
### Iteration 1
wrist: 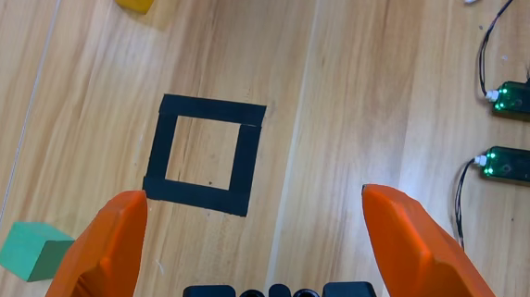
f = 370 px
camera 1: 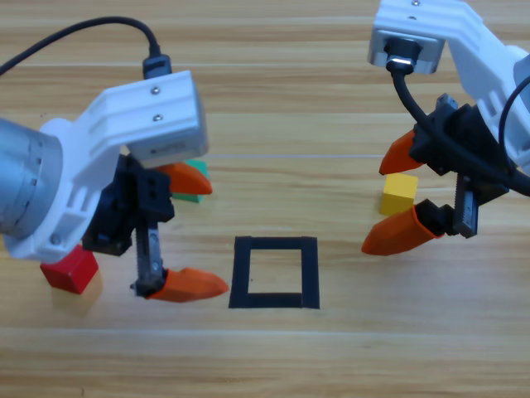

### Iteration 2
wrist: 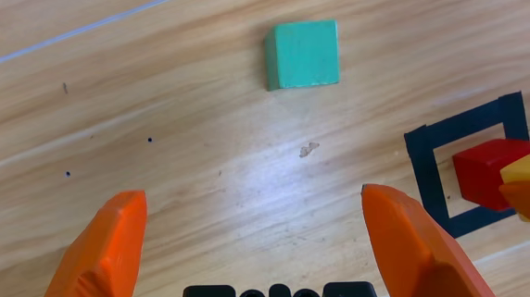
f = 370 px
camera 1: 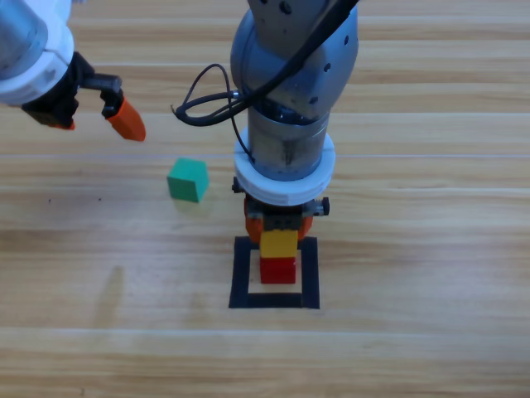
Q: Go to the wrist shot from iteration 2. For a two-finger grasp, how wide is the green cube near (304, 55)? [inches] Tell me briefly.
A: The width across the green cube near (304, 55) works out to 2.0 inches.
